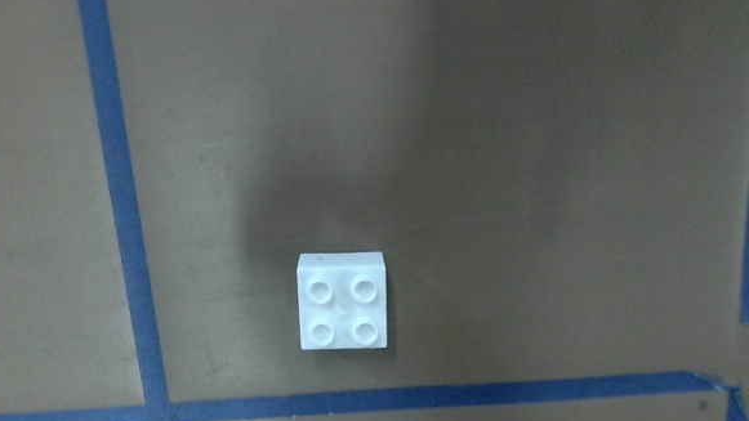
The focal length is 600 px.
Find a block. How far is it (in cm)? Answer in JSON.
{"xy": [340, 286], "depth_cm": 21.6}
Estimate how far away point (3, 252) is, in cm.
23.2
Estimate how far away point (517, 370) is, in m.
0.244
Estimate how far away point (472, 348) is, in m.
0.241
